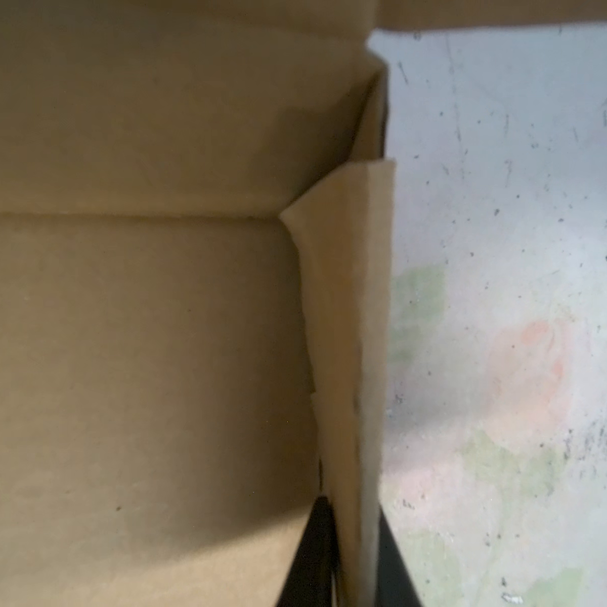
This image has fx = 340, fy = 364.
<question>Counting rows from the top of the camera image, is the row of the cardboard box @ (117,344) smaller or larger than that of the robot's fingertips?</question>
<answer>The row number is smaller for the cardboard box @ (117,344).</answer>
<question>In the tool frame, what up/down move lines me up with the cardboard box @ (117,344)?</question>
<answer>Move the gripper 4.2 centimetres up.</answer>
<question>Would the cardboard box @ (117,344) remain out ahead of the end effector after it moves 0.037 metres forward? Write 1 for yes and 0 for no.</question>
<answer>0</answer>
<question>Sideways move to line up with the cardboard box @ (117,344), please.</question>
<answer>Best guess: 5.7 centimetres left.</answer>
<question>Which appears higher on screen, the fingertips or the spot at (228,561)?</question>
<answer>In the photo, the fingertips appear higher than the spot at (228,561).</answer>
